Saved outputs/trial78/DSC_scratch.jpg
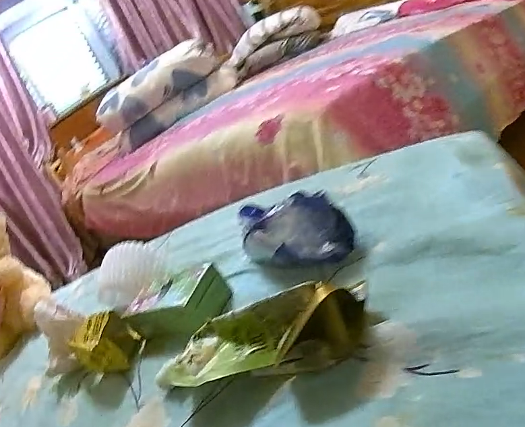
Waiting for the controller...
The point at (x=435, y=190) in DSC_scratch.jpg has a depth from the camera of 10.9 in.
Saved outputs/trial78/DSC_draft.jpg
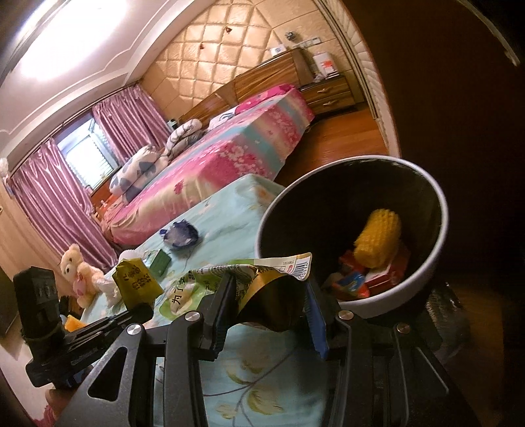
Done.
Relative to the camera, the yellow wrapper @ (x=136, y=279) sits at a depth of 5.5 in.
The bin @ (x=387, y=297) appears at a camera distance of 3.7 in.
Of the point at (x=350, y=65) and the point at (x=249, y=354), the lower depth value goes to the point at (x=249, y=354).
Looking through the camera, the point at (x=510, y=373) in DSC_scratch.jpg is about 5.2 in away.
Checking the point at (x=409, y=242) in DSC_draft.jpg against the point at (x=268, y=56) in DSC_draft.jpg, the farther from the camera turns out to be the point at (x=268, y=56) in DSC_draft.jpg.
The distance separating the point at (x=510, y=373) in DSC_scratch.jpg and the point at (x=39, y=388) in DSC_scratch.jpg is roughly 16.3 in.
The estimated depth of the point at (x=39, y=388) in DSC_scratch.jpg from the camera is 14.1 in.
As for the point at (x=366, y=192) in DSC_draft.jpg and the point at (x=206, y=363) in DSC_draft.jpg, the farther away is the point at (x=366, y=192) in DSC_draft.jpg.
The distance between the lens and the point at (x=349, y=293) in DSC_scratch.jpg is 7.4 in.
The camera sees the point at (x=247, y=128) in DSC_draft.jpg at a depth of 37.6 in.
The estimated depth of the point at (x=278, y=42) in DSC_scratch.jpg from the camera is 76.0 in.
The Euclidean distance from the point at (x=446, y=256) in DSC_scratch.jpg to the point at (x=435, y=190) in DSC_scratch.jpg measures 3.0 in.
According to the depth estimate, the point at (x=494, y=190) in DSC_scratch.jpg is 9.5 in from the camera.
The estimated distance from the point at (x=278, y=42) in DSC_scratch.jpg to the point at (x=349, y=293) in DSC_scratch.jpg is 76.8 in.
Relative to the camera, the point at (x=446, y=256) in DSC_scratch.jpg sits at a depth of 8.4 in.
